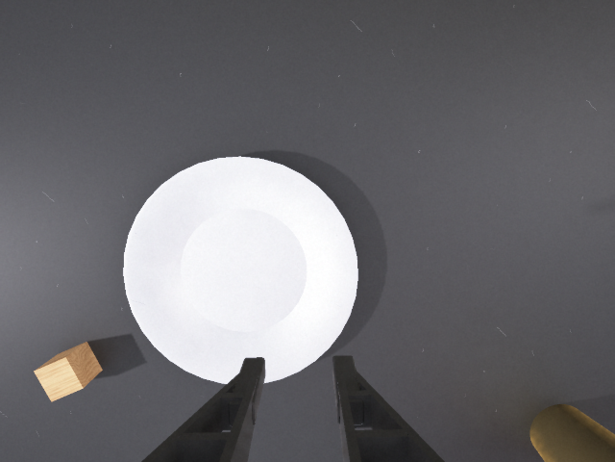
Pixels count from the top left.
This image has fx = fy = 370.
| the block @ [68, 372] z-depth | 0.27 m |
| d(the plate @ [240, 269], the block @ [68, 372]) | 0.14 m |
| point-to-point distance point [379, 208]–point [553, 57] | 0.17 m |
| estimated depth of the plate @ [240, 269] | 0.28 m |
